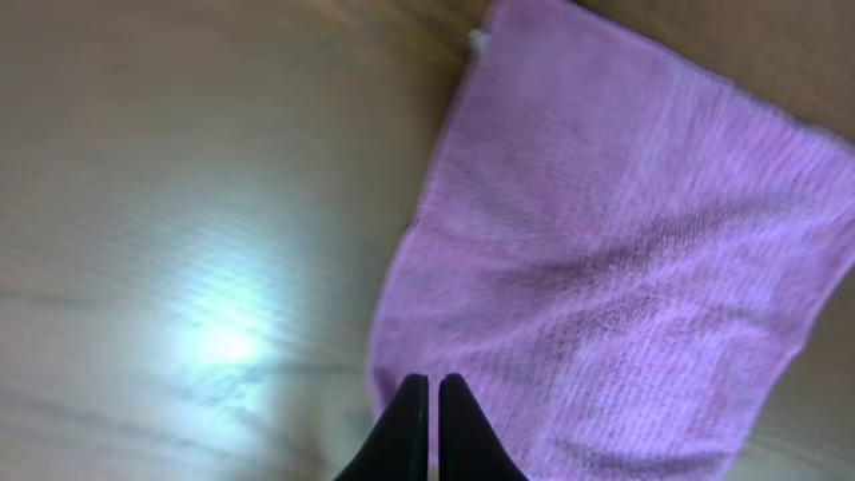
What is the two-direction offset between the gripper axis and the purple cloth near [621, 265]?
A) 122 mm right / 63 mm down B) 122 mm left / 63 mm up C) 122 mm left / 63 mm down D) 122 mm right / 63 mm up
A)
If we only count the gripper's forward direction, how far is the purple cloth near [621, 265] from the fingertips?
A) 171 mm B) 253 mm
A)
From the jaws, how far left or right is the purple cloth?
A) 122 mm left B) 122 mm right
B)
